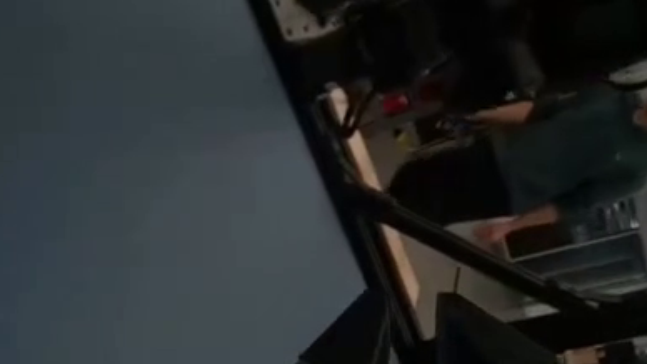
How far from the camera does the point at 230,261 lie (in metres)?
0.393

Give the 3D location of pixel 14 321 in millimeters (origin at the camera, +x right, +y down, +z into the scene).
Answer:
(-133, 60, 238)

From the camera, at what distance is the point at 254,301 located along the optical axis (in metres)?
0.403

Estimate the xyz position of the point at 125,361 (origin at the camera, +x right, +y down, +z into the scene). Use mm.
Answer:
(-103, 94, 283)

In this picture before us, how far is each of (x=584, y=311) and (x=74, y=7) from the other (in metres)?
0.532

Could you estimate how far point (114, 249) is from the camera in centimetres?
30.1

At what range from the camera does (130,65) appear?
36.4cm

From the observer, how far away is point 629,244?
4.417 meters

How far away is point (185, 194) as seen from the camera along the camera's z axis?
0.373 metres

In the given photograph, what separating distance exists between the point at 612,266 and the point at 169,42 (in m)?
4.921

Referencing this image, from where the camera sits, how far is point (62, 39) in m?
0.319

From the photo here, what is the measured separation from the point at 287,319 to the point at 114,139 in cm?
19.7

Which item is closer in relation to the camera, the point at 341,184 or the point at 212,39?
the point at 212,39

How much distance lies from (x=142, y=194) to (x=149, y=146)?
0.117 ft

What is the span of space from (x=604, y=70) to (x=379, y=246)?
36.3 centimetres

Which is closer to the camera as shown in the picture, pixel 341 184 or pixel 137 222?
pixel 137 222

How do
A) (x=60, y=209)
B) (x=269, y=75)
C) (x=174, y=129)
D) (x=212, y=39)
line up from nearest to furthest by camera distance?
(x=60, y=209) < (x=174, y=129) < (x=212, y=39) < (x=269, y=75)

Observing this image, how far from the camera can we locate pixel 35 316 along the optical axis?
0.248 metres

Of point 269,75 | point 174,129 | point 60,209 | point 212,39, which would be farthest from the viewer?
point 269,75

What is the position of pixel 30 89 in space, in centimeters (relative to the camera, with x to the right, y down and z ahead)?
(-14.7, -4.6, 28.7)

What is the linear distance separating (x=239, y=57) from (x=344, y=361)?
17.98 inches

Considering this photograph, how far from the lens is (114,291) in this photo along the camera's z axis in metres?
0.291

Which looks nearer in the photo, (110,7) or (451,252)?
(110,7)
